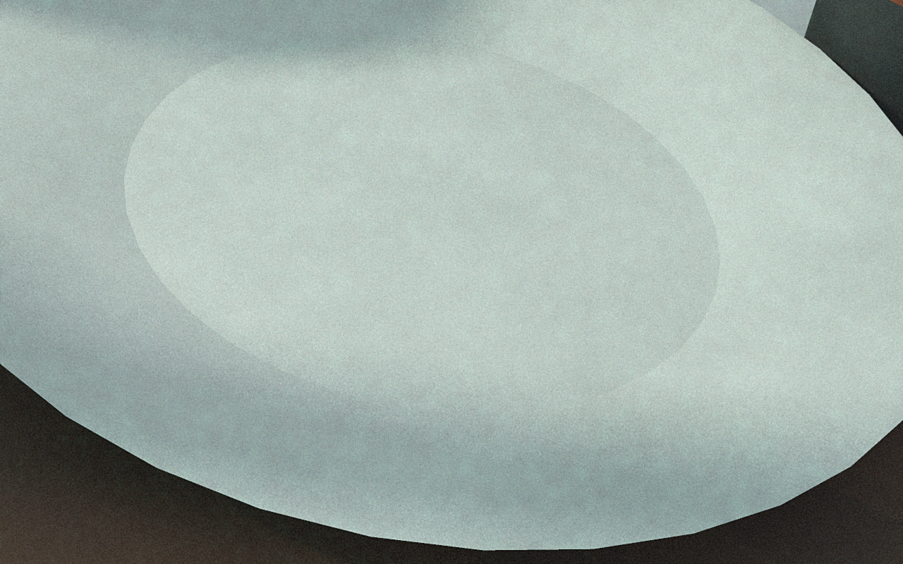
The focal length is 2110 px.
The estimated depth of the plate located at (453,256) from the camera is 497 millimetres.
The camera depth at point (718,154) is 542 millimetres.
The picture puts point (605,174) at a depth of 532 millimetres.
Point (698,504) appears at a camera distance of 427 millimetres.
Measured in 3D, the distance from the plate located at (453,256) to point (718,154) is 86 millimetres.
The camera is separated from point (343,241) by 494 millimetres.
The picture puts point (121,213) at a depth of 488 millimetres.
